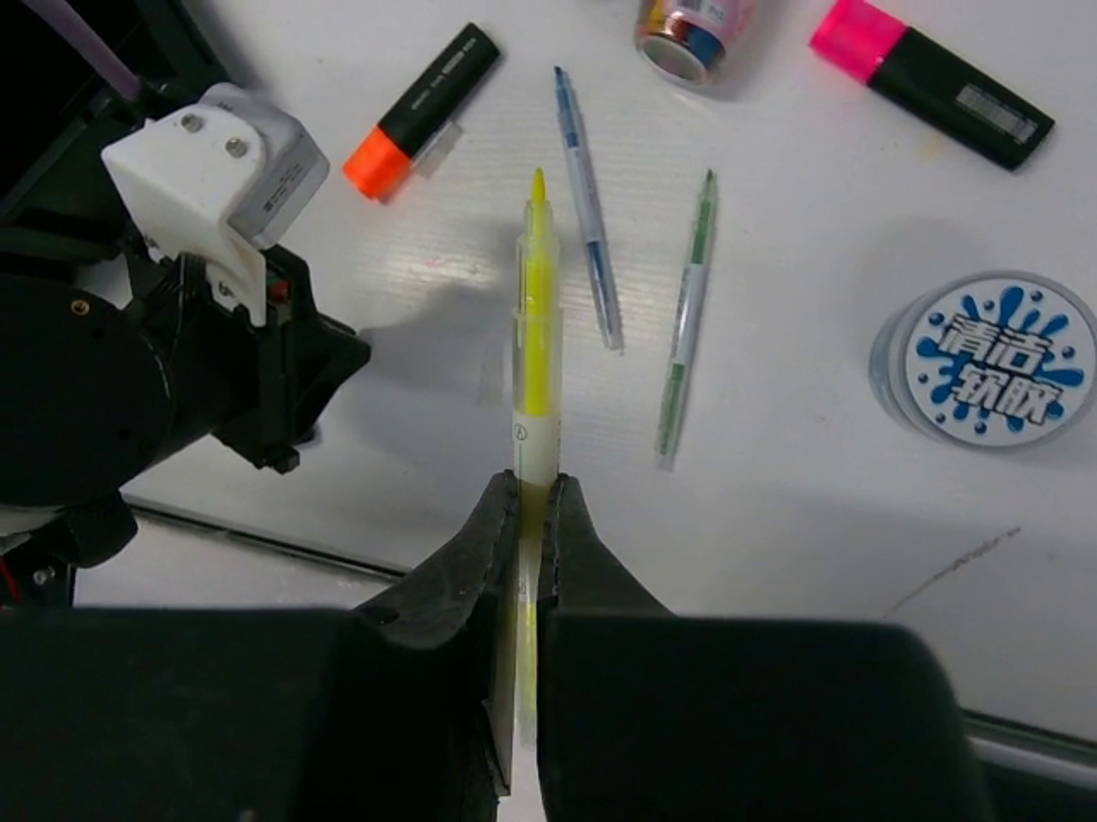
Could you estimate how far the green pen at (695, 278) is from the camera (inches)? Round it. Approximately 13in
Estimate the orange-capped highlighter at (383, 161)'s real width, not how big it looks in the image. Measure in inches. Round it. Approximately 1in
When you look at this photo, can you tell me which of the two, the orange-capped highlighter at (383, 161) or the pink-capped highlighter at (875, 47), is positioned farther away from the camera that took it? The orange-capped highlighter
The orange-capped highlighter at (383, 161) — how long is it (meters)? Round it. Approximately 0.10m
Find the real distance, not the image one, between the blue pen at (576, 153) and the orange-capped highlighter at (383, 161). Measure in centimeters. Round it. Approximately 11cm
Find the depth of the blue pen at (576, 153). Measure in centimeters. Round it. Approximately 34cm
